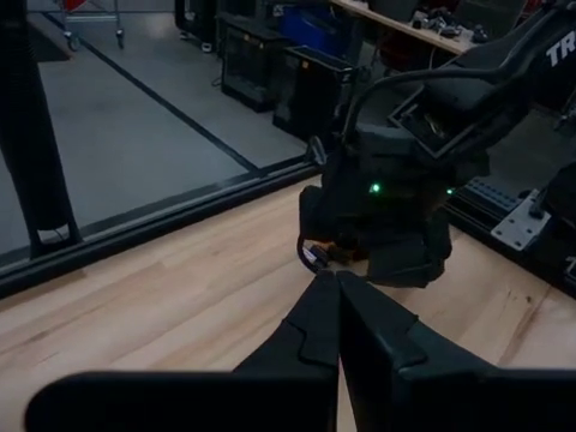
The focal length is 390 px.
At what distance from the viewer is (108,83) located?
2.90m

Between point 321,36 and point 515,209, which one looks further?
point 321,36

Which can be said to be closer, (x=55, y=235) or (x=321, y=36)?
(x=55, y=235)

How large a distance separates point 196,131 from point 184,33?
1974 mm

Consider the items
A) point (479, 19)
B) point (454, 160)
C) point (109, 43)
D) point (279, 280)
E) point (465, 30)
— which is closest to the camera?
point (454, 160)

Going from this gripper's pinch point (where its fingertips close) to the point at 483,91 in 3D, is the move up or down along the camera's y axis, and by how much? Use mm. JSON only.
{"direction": "up", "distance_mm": 115}

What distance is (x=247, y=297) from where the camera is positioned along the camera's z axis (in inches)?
17.64

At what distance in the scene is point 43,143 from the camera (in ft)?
3.77

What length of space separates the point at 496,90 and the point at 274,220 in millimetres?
347

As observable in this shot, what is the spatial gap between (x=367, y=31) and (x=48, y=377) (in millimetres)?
3700

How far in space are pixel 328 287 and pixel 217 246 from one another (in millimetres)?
428

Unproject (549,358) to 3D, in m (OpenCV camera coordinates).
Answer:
(0.303, 0.165, 0.436)

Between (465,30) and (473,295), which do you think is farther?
(465,30)

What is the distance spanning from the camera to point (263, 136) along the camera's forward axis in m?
2.60

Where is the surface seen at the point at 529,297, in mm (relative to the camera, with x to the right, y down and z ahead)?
(330, 111, 515)

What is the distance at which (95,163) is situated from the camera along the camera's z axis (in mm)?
2066

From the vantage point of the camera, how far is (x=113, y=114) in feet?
8.28

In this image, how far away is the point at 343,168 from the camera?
0.33 metres

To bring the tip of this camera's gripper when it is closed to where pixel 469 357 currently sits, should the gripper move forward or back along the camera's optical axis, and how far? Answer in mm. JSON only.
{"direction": "back", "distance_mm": 49}

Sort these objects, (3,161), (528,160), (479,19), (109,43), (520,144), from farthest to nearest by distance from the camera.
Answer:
(109,43) → (520,144) → (528,160) → (479,19) → (3,161)

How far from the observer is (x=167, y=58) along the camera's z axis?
3.53 meters

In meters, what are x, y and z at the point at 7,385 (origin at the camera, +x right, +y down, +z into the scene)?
(-0.239, 0.145, 0.334)

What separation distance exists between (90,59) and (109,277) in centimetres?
338.8

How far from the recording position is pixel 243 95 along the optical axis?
293.9 cm

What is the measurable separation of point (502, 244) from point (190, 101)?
2.66 m

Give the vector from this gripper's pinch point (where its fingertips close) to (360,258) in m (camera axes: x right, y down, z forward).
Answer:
(0.081, 0.035, 0.391)

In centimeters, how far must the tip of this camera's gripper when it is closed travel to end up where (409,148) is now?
23.4
